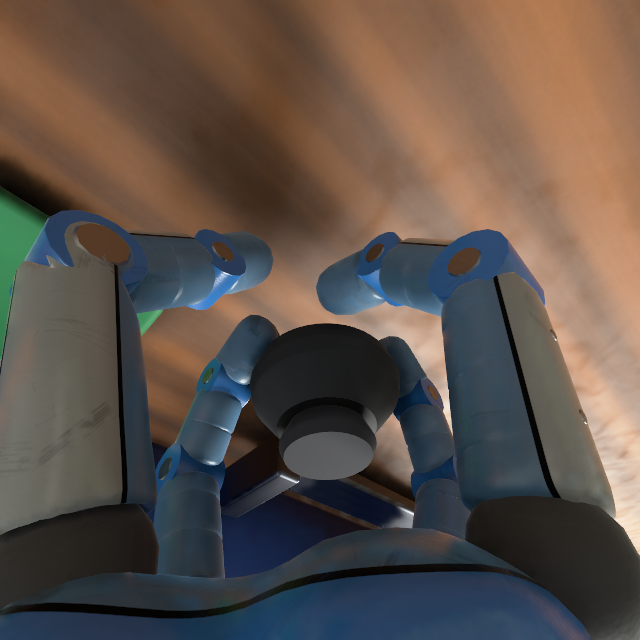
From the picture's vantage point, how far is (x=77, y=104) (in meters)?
0.128

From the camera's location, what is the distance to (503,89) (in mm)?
129

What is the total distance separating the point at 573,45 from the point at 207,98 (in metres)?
0.128

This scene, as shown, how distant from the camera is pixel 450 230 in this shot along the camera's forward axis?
16.3 cm

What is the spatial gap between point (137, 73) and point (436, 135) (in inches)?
4.33

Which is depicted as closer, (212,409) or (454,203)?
(212,409)

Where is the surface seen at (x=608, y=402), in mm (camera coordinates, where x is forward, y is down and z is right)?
(248, 57, 201)

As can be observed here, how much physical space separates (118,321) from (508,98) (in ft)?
0.491

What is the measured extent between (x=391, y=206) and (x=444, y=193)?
2.3cm

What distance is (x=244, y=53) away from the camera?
0.395 feet

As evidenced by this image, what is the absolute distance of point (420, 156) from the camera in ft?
0.468

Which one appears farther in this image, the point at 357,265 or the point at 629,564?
the point at 357,265

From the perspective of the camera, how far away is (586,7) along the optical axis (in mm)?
116

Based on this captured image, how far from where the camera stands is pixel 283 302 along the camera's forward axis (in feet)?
0.610

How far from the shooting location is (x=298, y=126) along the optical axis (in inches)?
5.30

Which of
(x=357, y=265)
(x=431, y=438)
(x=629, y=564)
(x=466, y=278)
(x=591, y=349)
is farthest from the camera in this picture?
(x=591, y=349)

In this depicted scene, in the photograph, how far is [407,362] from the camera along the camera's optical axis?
5.74 inches

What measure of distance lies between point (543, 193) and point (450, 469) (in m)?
0.122

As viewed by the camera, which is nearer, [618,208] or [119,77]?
[119,77]

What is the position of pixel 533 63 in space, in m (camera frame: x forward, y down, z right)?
(0.125, -0.090, 0.075)

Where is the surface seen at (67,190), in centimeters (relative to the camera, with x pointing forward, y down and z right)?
(14.7, -5.3, -10.4)

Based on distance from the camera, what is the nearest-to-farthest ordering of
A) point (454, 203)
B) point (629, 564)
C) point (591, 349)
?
point (629, 564), point (454, 203), point (591, 349)

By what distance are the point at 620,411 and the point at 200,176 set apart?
311 millimetres
